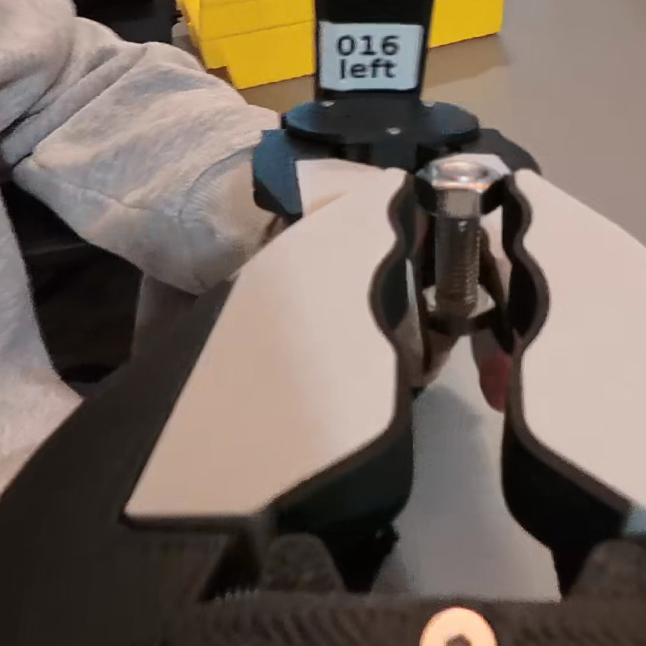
[request] Pixel x=210, y=20 or pixel x=160, y=622, which one's closer?
[reply] pixel x=160, y=622
[request] Pixel x=474, y=36 is it farther from camera than pixel x=459, y=437?
[reply] Yes.
[request] Give me the range from the camera to pixel x=484, y=315. (Unit: cm)
[reply] 14.1
